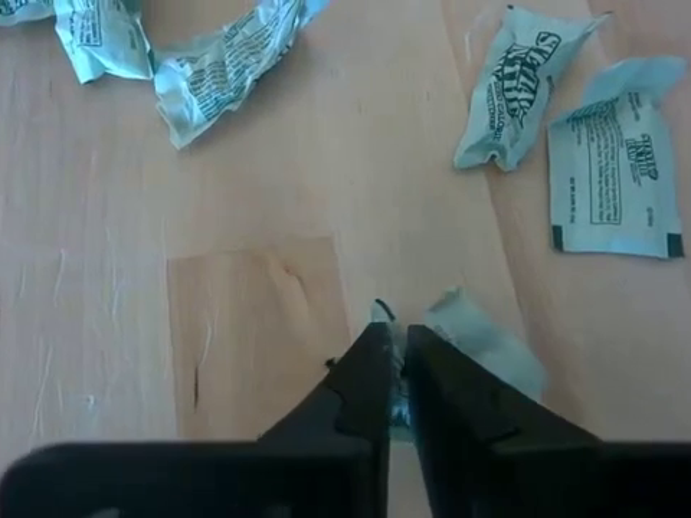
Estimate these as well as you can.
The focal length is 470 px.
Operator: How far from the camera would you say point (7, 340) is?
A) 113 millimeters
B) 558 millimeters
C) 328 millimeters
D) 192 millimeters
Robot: A
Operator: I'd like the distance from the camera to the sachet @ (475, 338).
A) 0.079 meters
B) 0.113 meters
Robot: B
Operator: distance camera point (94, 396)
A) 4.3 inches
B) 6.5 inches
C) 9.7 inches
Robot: A
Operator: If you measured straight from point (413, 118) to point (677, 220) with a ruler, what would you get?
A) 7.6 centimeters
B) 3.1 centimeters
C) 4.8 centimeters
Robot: A
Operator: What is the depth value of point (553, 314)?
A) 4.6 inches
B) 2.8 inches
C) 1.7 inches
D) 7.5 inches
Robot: A
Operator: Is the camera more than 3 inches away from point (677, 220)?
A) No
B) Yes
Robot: B
